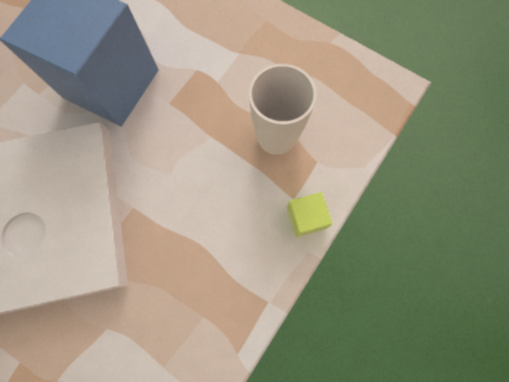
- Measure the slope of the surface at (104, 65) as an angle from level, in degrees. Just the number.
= 90
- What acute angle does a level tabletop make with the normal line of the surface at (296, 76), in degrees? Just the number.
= 1
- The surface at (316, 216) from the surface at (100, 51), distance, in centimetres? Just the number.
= 19.1
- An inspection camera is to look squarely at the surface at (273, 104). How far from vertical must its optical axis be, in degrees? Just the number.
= 84
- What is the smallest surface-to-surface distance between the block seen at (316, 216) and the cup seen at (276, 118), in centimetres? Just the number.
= 4.2
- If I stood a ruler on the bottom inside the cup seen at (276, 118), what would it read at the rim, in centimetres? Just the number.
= 6.5
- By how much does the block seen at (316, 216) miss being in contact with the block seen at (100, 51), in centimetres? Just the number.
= 16.0
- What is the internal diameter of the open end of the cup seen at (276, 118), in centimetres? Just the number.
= 4.1
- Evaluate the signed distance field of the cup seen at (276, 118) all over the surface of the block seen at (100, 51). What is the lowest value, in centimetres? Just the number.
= 10.3
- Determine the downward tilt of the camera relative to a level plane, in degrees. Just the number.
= 75
